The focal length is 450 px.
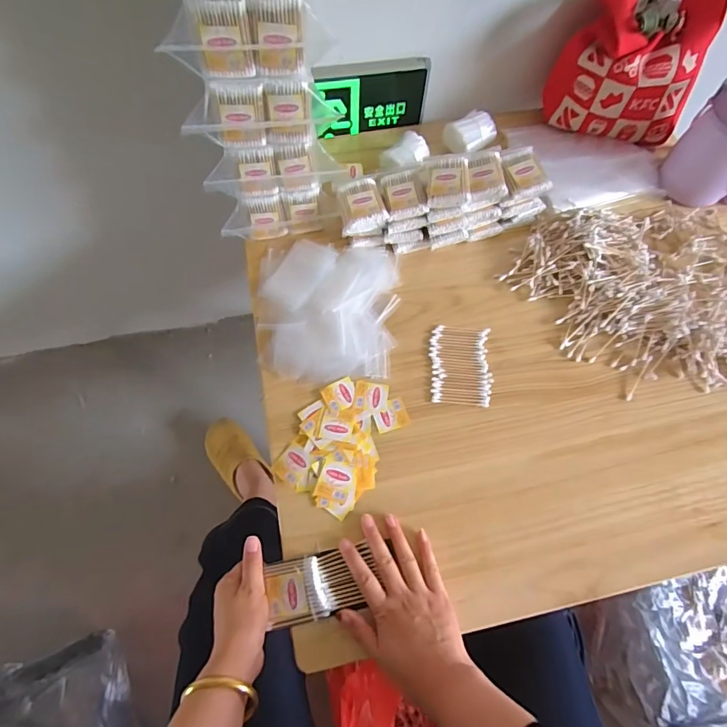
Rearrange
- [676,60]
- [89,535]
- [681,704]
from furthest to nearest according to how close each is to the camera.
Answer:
[89,535] → [681,704] → [676,60]

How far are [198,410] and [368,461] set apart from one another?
26.72 inches

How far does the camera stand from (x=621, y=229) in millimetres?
646

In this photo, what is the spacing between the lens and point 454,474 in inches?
20.71

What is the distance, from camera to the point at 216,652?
416mm

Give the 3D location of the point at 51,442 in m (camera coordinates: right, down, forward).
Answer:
(-0.711, 0.180, 1.016)

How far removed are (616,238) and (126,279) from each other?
1.342 meters

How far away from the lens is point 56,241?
1269 millimetres

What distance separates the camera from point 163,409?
1.078m

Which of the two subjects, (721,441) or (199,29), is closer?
(199,29)

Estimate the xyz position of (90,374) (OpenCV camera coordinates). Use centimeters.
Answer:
(-68.0, 2.8, 111.1)

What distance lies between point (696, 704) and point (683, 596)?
164 mm

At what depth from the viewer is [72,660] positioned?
0.818 metres

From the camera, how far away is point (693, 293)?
24.49 inches

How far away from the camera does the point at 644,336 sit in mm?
596

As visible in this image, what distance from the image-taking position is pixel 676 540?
0.490 m

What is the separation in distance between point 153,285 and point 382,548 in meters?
1.285

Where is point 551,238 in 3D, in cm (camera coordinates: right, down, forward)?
(28.2, -18.7, 66.8)

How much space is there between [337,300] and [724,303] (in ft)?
1.753

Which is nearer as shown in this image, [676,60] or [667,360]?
[667,360]

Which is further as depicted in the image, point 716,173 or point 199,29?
point 716,173

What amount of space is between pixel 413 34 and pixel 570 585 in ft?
2.662

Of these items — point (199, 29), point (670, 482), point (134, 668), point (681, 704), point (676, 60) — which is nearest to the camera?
point (199, 29)
